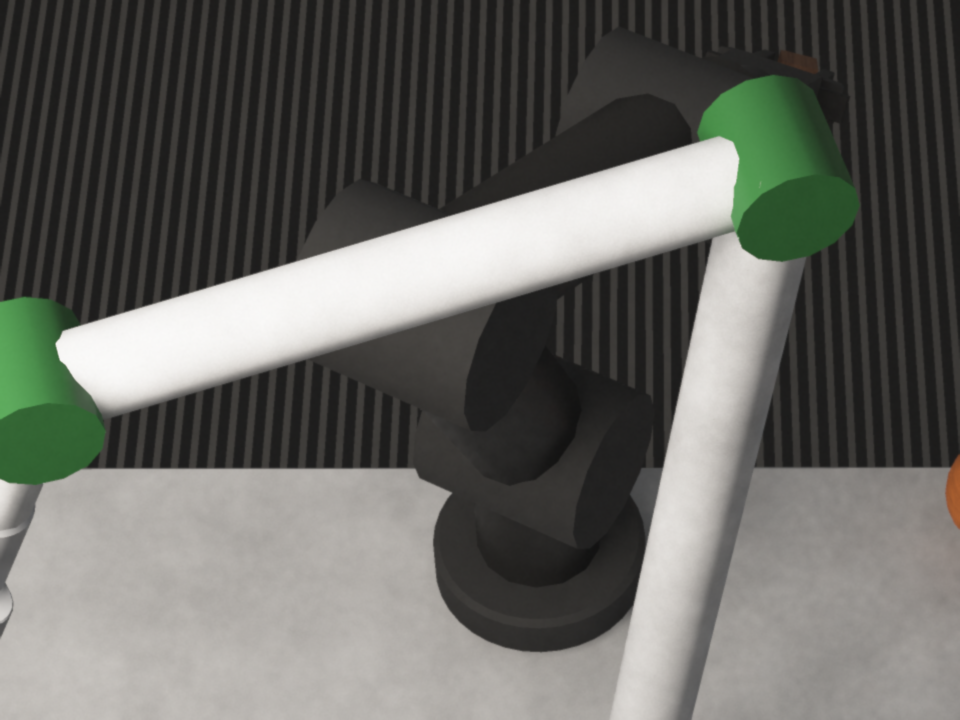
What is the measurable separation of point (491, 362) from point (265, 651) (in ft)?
1.404

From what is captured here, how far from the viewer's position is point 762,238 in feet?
4.705

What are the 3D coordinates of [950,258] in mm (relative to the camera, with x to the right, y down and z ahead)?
(488, -105, 3515)

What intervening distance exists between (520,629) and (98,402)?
0.713m

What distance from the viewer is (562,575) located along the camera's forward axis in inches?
82.58

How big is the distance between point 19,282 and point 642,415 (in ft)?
5.326

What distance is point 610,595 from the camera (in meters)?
2.098

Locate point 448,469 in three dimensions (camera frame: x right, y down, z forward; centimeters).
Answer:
(-1.9, 6.5, 202.5)

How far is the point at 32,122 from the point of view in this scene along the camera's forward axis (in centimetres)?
368.5

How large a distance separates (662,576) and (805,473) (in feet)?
1.834

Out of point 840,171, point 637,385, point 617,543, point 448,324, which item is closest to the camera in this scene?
point 840,171

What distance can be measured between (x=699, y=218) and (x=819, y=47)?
2311 millimetres

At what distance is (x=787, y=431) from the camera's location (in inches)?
133.32

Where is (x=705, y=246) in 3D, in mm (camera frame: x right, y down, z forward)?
(235, -118, 3539)

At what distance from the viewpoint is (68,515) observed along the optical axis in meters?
2.195

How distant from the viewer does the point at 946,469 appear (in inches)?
86.18

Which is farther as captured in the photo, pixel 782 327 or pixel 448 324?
pixel 448 324

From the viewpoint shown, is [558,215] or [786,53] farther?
[786,53]

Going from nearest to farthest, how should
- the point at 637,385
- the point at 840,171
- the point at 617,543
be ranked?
the point at 840,171 < the point at 617,543 < the point at 637,385

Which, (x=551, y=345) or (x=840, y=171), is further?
(x=551, y=345)

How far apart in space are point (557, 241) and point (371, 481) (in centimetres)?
79.6

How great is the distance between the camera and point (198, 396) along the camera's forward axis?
3444mm

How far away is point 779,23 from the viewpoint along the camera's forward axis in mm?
3730
